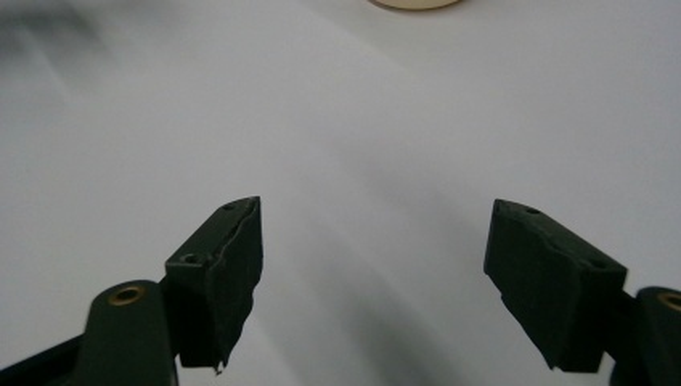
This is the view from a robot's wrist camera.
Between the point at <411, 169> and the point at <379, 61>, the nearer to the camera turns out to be the point at <411, 169>.
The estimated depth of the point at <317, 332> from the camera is 14.1 centimeters.
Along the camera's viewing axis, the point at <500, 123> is 18.8 centimeters out.
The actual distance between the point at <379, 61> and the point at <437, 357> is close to 17.5 centimeters.
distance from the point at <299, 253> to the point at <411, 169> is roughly 7.0 centimeters
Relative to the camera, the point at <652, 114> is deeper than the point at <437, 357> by 4.9 centimeters.
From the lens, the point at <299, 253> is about 16.1 centimeters away.
